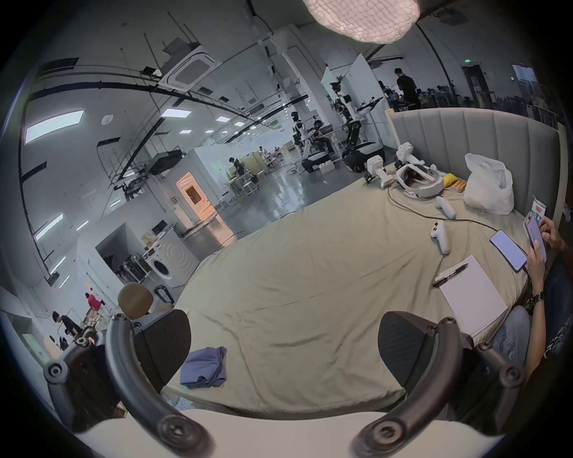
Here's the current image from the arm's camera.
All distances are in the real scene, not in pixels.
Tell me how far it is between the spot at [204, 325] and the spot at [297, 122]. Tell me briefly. About 165.3 in.
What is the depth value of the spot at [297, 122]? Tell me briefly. About 138.9 in.
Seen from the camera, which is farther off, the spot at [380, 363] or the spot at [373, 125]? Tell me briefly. The spot at [373, 125], I'd say.
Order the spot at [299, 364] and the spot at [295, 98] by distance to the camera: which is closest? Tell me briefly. That's the spot at [299, 364].
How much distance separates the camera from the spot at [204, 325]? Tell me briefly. 27.0 in from the camera.
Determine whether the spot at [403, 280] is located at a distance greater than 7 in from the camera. Yes
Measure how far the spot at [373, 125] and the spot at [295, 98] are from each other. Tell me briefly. I'd say 191.4 in.
